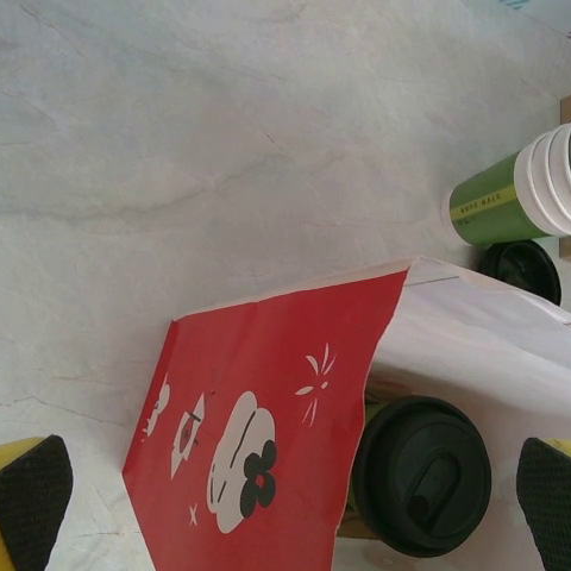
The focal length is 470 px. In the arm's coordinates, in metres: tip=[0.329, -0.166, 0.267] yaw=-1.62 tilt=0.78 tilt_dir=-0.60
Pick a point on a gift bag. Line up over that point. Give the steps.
Gift bag: pixel (251, 427)
Spot straight below the gripper: (120, 405)
Error right in the image ~ 0.011 m
Error up in the image ~ 0.003 m
Image right, in the arm's axes = (cos(yaw), sin(yaw)) = (cos(-1.62), sin(-1.62)) = (-0.049, -0.999)
Image up, in the arm's axes = (-sin(yaw), cos(yaw)) = (0.999, -0.049)
Move = error right * image right + error up * image up = 0.011 * (-0.049, -0.999) + 0.003 * (0.999, -0.049) = (0.002, -0.011) m
Goal = tip + move = (0.329, -0.166) + (0.002, -0.011) = (0.331, -0.177) m
Distance to move = sqrt(0.002**2 + (-0.011)**2) = 0.011 m
Lined up already (within 0.02 m)? 0.011 < 0.02, so yes
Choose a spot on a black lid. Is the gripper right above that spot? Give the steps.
Black lid: pixel (520, 264)
Spot straight below the gripper: (120, 405)
Error right in the image ~ 0.366 m
Error up in the image ~ 0.126 m
Image right, in the arm's axes = (cos(yaw), sin(yaw)) = (cos(-1.62), sin(-1.62)) = (-0.049, -0.999)
Image up, in the arm's axes = (-sin(yaw), cos(yaw)) = (0.999, -0.049)
Move = error right * image right + error up * image up = 0.366 * (-0.049, -0.999) + 0.126 * (0.999, -0.049) = (0.108, -0.372) m
Goal = tip + move = (0.329, -0.166) + (0.108, -0.372) = (0.437, -0.538) m
Distance to move = sqrt(0.108**2 + (-0.372)**2) = 0.387 m
Lined up (within 0.02 m)? 0.387 >= 0.02, so no
